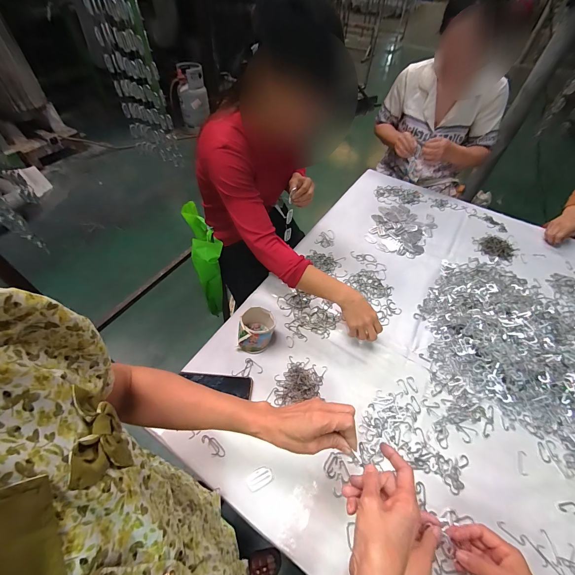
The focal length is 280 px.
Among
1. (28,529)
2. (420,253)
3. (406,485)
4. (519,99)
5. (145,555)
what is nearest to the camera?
(28,529)

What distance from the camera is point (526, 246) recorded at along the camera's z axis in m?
0.97

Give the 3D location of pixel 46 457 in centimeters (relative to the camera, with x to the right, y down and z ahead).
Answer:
(-17.6, 12.4, 20.4)

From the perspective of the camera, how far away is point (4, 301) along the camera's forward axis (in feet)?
0.71

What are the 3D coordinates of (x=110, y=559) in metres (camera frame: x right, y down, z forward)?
(-0.134, 0.206, 0.212)

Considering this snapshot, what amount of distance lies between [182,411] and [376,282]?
645mm

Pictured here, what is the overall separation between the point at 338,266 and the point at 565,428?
63.1cm

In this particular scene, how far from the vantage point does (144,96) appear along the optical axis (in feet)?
3.08

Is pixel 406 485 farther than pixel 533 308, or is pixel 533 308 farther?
pixel 533 308

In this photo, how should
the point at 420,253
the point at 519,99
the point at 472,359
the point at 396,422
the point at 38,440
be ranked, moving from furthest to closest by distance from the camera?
1. the point at 519,99
2. the point at 420,253
3. the point at 472,359
4. the point at 396,422
5. the point at 38,440

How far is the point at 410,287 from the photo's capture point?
828 millimetres

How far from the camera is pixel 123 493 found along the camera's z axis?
0.24m

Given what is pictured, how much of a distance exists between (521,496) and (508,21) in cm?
137.6

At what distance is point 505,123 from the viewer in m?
2.06

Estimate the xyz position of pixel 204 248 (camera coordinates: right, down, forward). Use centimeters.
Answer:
(-26.1, -12.3, 88.0)

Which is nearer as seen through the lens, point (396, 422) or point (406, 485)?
point (406, 485)

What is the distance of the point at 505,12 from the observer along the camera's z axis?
90.7 centimetres

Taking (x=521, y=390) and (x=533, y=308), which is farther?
(x=533, y=308)

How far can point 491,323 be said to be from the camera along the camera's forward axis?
0.69 metres

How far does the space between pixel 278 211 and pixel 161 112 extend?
1.757 feet

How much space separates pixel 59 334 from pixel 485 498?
2.359 ft

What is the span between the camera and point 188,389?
39.2 cm

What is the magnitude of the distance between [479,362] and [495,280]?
321 millimetres
